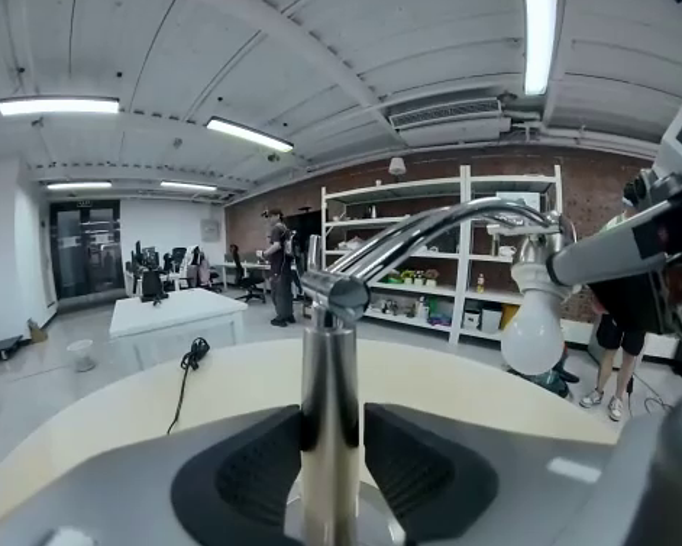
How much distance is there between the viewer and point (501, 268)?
2.510 meters

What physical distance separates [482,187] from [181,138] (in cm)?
426.1

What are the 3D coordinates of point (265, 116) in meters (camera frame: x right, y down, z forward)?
(-1.000, -2.192, 2.621)

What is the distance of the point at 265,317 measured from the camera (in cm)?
323.2

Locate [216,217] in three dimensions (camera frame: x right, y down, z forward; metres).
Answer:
(-3.320, -1.553, 5.340)

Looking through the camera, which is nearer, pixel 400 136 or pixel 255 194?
pixel 400 136

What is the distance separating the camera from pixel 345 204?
3.734 meters

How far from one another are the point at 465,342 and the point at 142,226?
22.403ft

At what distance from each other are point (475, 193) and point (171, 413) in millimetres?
3318

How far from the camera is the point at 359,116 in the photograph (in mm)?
2702

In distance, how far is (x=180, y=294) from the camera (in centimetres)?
120.8

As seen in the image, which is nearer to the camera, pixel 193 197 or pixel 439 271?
pixel 439 271

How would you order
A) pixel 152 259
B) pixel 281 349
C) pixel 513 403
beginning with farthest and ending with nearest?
pixel 152 259 → pixel 281 349 → pixel 513 403

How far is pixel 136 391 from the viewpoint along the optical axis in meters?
0.296

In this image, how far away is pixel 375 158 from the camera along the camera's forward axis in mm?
3409

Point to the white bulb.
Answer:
[535,338]

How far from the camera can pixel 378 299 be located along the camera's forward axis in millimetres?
3253

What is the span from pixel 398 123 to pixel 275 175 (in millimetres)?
3337
